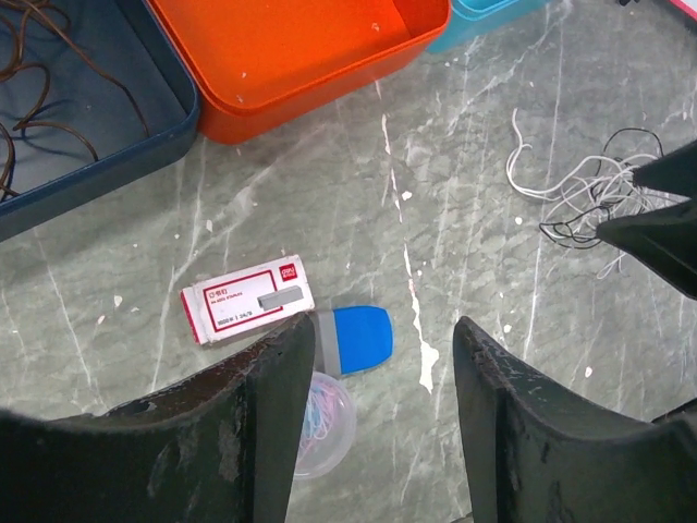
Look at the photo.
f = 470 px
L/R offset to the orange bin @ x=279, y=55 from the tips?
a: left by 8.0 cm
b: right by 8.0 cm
a

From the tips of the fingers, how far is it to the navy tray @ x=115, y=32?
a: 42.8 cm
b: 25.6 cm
b

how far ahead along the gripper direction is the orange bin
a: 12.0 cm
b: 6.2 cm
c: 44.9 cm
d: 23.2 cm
d

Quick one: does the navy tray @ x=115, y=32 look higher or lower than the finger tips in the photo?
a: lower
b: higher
b

